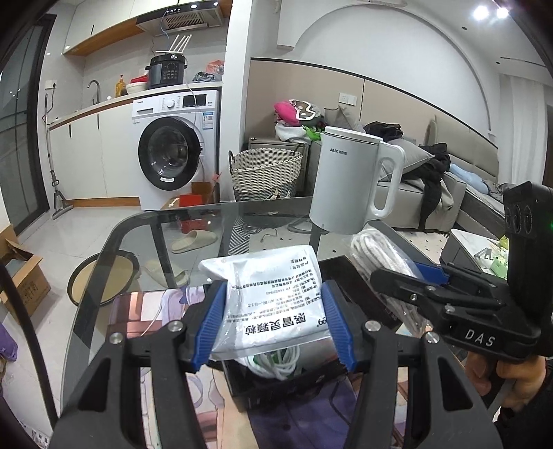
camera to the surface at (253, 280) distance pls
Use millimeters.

Roughly 131 mm.

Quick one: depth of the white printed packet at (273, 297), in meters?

Estimated at 0.124 m.

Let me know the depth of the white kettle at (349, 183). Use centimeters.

Roughly 41.3 cm from the viewpoint.

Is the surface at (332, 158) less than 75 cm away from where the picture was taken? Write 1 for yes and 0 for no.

1

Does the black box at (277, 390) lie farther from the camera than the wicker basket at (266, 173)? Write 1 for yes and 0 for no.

0

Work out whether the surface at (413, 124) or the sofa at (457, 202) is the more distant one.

My answer is the surface at (413, 124).

